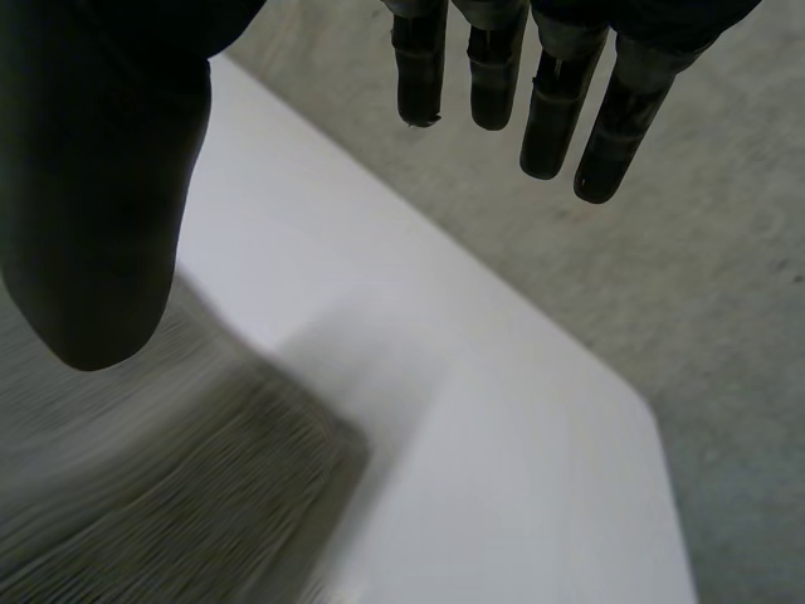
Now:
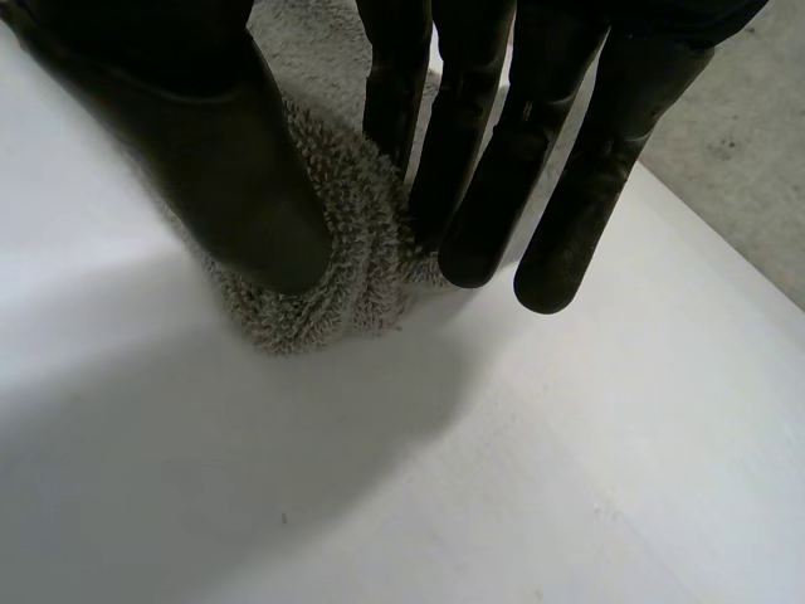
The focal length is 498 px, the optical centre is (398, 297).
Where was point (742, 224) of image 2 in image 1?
[439, 202]
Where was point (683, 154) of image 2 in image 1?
[379, 139]
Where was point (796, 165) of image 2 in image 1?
[467, 144]
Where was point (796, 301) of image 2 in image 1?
[492, 267]
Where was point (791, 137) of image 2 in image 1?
[458, 119]
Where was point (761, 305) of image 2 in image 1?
[432, 281]
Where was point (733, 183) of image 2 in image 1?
[424, 164]
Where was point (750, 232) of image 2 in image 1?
[446, 208]
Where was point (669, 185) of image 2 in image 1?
[373, 170]
